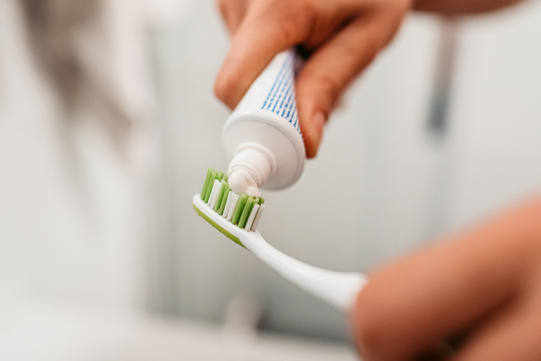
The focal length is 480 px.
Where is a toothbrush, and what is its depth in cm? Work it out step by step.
Location: (248, 236)
Opposite edges: (201, 191), (352, 303)
Span in the image = √((352 − 201)² + (303 − 191)²) = 188 px
Real span ≈ 7.6 cm
Depth = focal length × real span ÷ span in the image = 480 × 7.6 ÷ 188 = 19.4 cm
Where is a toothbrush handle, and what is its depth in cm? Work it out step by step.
Location: (309, 274)
Opposite edges: (242, 242), (356, 296)
Span in the image = √((356 − 242)² + (296 − 242)²) = 126 px
Real span ≈ 4.3 cm
Depth = focal length × real span ÷ span in the image = 480 × 4.3 ÷ 126 = 16.4 cm
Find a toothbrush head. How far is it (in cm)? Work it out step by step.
Location: (227, 207)
Opposite edges: (203, 187), (256, 229)
Span in the image = √((256 − 203)² + (229 − 187)²) = 68 px
Real span ≈ 2.8 cm
Depth = focal length × real span ÷ span in the image = 480 × 2.8 ÷ 68 = 19.8 cm
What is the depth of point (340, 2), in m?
0.254
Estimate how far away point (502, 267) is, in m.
0.130
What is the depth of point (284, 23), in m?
0.234
